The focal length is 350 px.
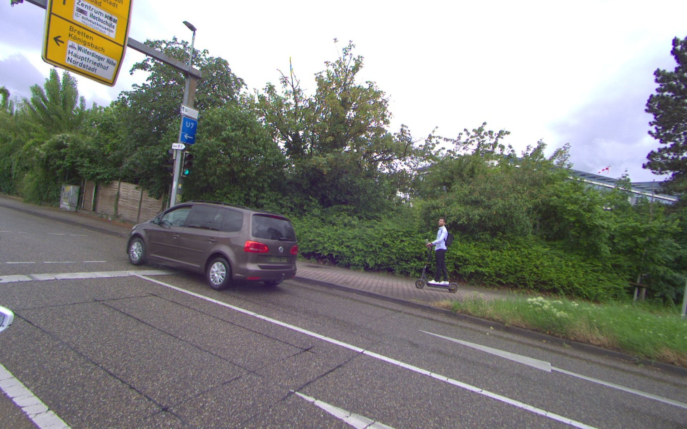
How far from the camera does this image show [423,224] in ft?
41.5

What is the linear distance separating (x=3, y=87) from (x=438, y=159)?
38.5 m

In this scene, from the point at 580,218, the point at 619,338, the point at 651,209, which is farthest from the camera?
the point at 651,209

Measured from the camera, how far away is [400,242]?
1251cm

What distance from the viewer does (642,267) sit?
1240cm

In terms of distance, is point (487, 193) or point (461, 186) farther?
point (461, 186)

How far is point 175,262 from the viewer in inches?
287

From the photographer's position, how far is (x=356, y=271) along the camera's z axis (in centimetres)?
1206

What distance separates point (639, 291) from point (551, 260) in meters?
4.28

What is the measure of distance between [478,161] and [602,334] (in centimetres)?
951

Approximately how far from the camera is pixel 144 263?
7828 mm

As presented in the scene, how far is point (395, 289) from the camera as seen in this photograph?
30.3 ft

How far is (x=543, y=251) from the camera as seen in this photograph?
12.0 m

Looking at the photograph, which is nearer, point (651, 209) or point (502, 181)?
point (502, 181)

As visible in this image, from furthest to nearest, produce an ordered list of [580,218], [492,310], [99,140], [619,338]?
[99,140] → [580,218] → [492,310] → [619,338]

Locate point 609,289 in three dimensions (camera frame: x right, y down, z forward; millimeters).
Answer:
(8982, 2135, 11986)

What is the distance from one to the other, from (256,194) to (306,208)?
2104 millimetres

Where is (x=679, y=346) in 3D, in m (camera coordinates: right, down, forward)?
(5.49, 1.93, 5.80)

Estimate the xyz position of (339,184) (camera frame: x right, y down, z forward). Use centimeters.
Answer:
(-26, -178, 1659)

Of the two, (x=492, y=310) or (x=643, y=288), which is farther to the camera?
(x=643, y=288)

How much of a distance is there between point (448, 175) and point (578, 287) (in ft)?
23.4

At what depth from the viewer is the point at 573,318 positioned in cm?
653

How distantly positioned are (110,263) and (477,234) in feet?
35.8
